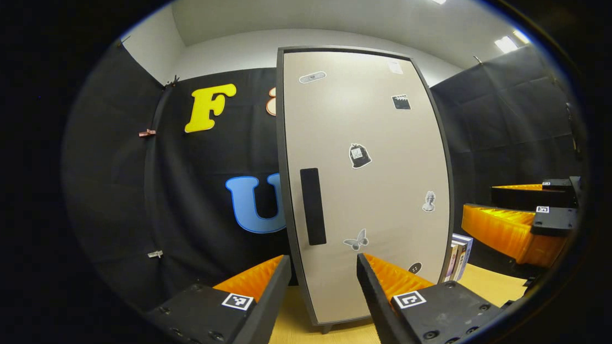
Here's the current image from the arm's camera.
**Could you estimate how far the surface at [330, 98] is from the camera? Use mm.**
348 mm

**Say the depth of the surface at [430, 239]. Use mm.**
317 mm

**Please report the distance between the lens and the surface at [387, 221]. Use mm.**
321 mm

